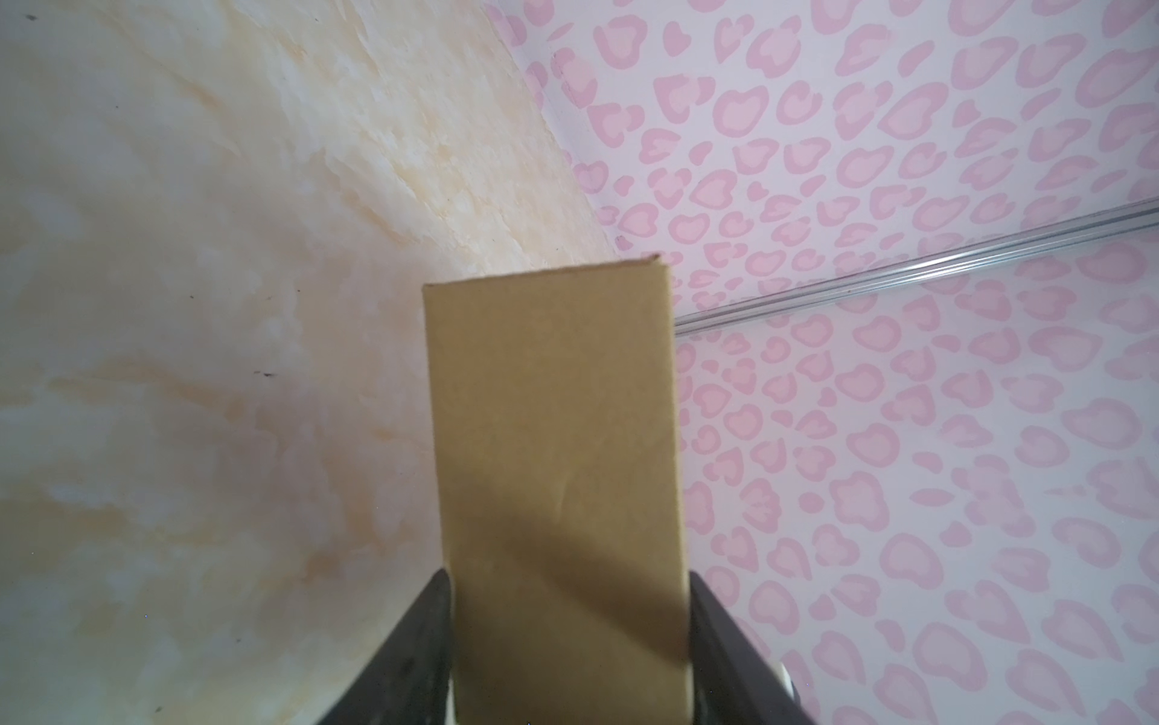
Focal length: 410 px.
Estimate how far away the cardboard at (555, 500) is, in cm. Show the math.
Actual size ≈ 4.8 cm
Opposite edges: (440, 509), (679, 491)
Apparent size = √((679 − 440)² + (509 − 491)²) = 240 px
Distance = focal length × actual size ÷ apparent size = 410 × 4.8 ÷ 240 = 8.2 cm
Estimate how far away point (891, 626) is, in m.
0.590
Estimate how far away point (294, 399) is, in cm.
20.8
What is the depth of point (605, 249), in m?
0.704
